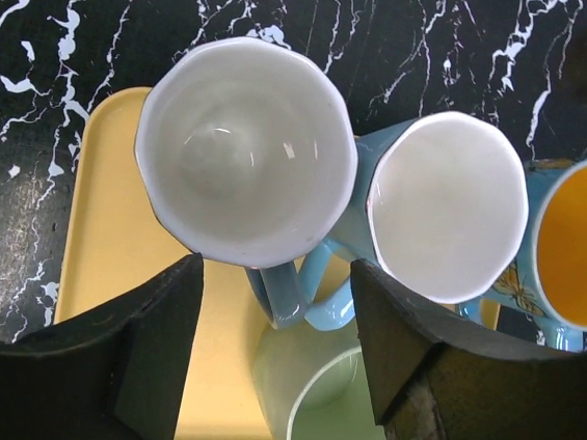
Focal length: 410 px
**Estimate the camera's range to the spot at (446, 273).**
0.180 meters.

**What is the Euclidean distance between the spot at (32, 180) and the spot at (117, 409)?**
0.200 meters.

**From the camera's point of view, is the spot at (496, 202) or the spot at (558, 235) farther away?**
The spot at (558, 235).

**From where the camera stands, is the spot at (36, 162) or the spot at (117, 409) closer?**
The spot at (117, 409).

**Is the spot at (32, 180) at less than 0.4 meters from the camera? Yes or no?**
Yes.

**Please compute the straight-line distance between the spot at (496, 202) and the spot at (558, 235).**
0.094 meters.

